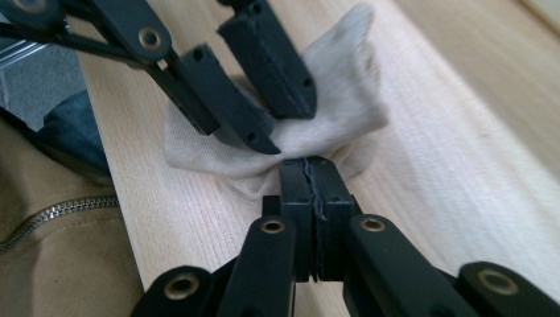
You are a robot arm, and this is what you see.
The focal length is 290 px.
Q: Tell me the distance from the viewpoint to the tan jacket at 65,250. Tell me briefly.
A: 15.2 cm.
